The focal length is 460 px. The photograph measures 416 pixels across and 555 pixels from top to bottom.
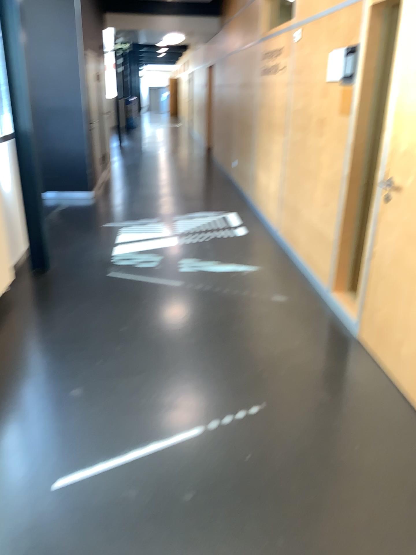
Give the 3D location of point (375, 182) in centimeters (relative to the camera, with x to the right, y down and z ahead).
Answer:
(101, -54, 279)

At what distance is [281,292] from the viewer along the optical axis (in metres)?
3.64

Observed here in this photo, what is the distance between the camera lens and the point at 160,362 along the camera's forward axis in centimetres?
273

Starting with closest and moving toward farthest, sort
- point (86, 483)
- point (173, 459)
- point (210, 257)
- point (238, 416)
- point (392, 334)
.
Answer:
point (86, 483) → point (173, 459) → point (238, 416) → point (392, 334) → point (210, 257)

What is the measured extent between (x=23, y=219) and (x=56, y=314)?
38.7 inches

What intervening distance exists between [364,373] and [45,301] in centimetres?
225

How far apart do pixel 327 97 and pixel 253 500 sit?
9.86 feet

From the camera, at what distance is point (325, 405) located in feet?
7.84

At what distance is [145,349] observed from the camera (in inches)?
112

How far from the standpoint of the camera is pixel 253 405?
2371 millimetres

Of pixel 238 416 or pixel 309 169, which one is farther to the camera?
pixel 309 169

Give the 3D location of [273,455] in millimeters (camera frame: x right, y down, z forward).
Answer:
(293, 816, 2055)

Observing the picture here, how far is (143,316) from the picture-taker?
10.6ft

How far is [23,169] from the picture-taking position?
12.0 feet

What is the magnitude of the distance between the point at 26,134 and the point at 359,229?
2.68 metres

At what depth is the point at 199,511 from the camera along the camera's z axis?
5.81ft

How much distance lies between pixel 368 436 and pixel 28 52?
347cm

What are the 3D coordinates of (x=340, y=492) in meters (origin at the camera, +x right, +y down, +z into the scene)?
(0.54, 0.90, 1.89)

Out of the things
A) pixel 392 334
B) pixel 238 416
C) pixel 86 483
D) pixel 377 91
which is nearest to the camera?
pixel 86 483

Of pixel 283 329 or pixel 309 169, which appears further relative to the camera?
pixel 309 169

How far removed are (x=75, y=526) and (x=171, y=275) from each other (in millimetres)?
2385

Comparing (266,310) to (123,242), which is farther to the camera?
(123,242)

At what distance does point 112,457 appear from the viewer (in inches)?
79.5
